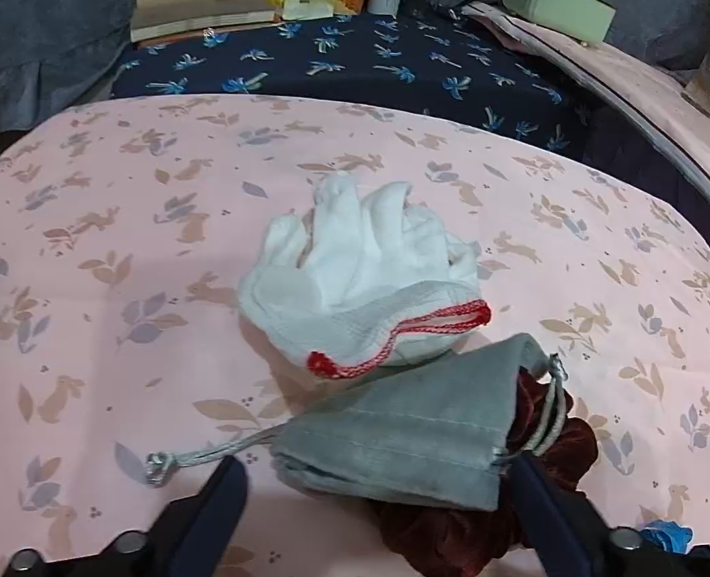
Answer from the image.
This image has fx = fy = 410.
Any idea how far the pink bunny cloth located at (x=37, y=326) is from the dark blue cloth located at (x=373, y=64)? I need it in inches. Around 18.2 in.
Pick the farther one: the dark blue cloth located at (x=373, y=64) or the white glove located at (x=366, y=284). The dark blue cloth.
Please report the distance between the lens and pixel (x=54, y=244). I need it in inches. Around 7.6 in.
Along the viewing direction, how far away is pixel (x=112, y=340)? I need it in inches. Around 6.2 in.
